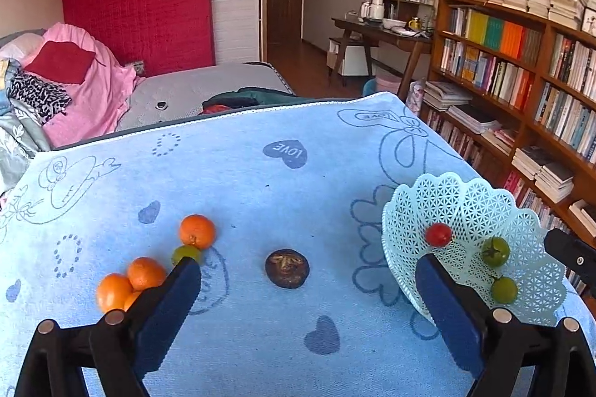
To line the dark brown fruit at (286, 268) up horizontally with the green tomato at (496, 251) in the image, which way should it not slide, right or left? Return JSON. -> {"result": "left"}
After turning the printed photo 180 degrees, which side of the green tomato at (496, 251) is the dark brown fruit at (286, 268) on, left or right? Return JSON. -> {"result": "right"}
